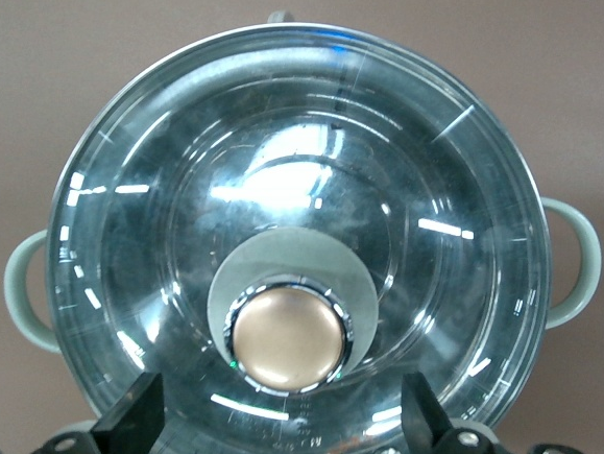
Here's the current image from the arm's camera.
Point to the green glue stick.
not in frame

In this picture, how far from the camera is the pot lid at (306, 234), in cm? A rough figure will do.
16 cm

